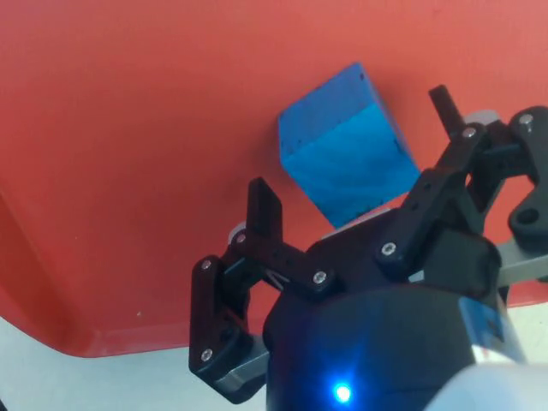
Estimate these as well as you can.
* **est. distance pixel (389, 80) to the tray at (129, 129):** 13.6cm
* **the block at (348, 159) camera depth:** 23.0cm
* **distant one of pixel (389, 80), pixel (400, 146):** pixel (389, 80)
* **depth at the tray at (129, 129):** 27.4cm
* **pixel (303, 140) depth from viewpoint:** 23.1cm
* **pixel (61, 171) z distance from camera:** 28.9cm
